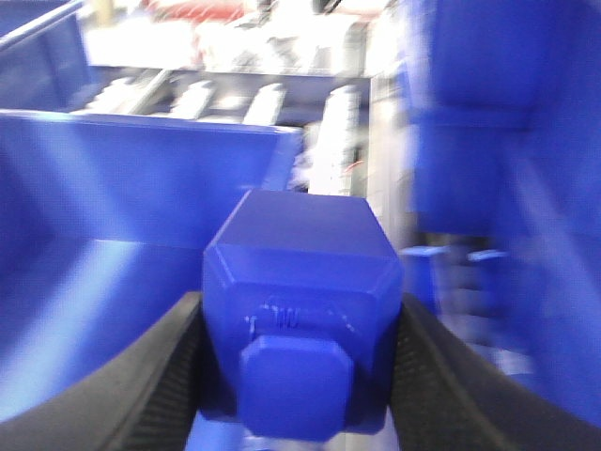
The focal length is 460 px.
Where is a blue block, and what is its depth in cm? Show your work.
Position in the image: (301, 282)
Endpoints: (204, 308), (395, 323)
Size in the image = √((395 - 204)² + (323 - 308)²) = 192 px
True size ≈ 4.3 cm
Distance from the camera = focal length × true size / size in the image = 460 × 4.3 / 192 = 10.3 cm
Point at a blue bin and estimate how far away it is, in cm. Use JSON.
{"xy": [47, 74], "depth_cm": 82.0}
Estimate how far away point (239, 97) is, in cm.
102.0
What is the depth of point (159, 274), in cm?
55.5
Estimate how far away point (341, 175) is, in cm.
72.6
